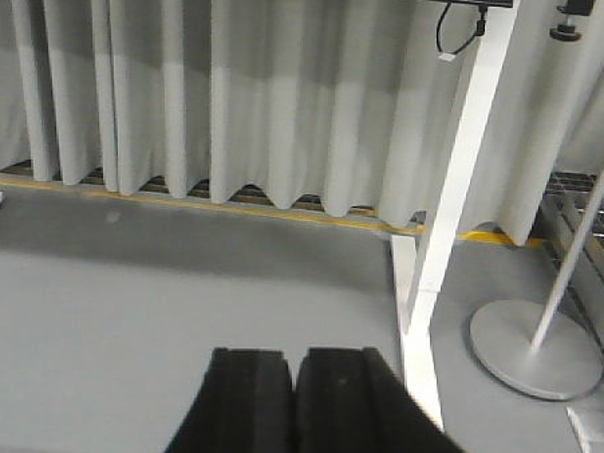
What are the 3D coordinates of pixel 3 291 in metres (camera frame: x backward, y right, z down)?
(-1.433, -0.644, 0.140)

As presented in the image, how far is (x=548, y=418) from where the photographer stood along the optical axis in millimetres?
1299

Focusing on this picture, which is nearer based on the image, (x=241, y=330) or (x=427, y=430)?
(x=427, y=430)

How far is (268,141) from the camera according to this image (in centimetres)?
168.3

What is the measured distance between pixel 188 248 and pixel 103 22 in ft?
1.825

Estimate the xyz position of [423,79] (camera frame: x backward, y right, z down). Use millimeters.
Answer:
(-1533, 282, -340)

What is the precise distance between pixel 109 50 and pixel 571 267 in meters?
1.103

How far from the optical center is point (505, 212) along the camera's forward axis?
1754 millimetres

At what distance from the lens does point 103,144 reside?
165.4 cm

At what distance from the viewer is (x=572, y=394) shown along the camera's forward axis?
52.10 inches

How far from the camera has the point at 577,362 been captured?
1.393 metres

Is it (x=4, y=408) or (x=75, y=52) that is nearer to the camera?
(x=4, y=408)

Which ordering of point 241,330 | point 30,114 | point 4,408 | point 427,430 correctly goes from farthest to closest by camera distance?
1. point 30,114
2. point 241,330
3. point 4,408
4. point 427,430

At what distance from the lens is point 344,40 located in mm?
1499

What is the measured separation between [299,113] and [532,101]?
21.91 inches

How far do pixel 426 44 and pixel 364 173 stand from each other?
1.254ft

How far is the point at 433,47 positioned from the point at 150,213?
816mm

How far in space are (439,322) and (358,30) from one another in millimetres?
681

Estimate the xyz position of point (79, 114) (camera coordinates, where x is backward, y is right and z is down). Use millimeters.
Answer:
(-1639, -550, -277)

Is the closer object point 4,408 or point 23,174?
point 4,408

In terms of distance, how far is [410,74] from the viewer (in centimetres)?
153.6

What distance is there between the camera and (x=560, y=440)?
4.131 feet

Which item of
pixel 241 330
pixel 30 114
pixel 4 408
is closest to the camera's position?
pixel 4 408
